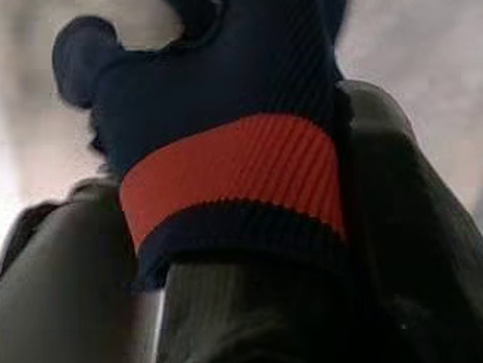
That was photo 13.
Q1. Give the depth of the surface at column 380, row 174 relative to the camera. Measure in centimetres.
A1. about 6.2 cm

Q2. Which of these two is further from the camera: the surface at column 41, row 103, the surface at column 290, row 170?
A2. the surface at column 41, row 103

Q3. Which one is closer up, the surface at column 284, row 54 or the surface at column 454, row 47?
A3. the surface at column 284, row 54

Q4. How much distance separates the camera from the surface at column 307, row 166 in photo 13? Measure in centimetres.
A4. about 6.3 cm

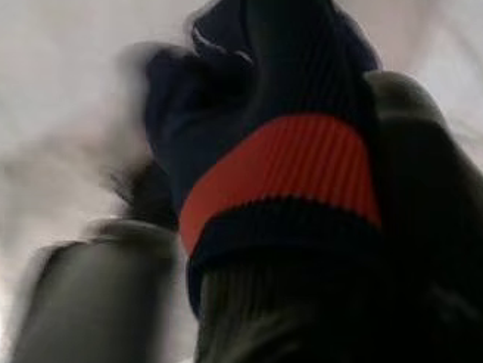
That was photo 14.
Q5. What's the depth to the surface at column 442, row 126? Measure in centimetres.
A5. about 7.5 cm

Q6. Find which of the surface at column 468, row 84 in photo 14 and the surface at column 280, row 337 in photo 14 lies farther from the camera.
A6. the surface at column 468, row 84 in photo 14

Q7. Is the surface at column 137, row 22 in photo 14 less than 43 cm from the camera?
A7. no

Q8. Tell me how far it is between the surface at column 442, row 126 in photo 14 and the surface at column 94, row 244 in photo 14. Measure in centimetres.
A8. about 23.4 cm

